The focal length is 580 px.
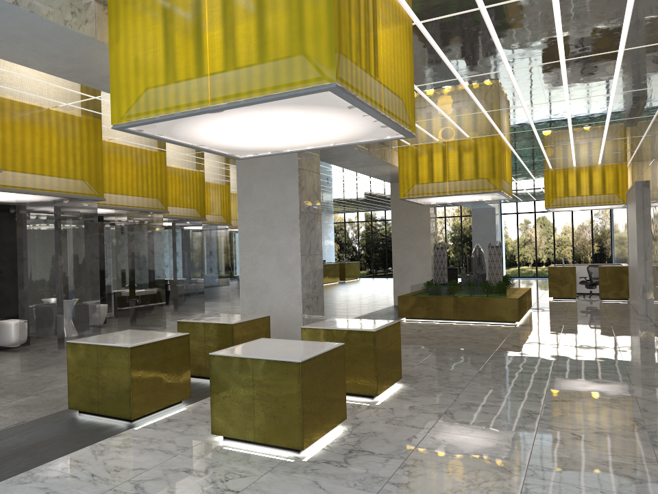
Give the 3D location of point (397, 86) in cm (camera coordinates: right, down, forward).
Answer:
(91, -221, 852)

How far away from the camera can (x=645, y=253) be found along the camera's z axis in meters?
22.7

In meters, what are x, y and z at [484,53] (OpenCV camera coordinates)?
(2.69, -3.45, 11.45)

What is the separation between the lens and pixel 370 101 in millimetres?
7307

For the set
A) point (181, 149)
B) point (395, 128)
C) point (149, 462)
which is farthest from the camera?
point (181, 149)

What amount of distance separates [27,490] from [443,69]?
10372mm

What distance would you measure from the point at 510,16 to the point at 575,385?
6276mm

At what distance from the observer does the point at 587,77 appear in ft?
45.0

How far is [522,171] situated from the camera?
1172 inches

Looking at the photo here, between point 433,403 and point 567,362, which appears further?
point 567,362

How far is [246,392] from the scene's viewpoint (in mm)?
7260

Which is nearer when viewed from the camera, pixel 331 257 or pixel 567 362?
pixel 567 362

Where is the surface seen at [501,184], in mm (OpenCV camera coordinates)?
(5148, -1931, 19862)

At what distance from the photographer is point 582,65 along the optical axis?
12.8m

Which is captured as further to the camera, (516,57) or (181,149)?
(181,149)

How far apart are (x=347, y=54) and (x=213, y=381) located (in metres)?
4.25

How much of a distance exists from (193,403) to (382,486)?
408cm

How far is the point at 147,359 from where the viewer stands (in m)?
8.30

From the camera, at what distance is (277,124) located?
25.9 ft

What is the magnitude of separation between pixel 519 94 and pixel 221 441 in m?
11.1

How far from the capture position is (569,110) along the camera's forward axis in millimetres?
17227

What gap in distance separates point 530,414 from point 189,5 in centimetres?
740

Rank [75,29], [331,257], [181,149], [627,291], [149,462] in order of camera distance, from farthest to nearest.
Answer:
1. [331,257]
2. [627,291]
3. [181,149]
4. [75,29]
5. [149,462]
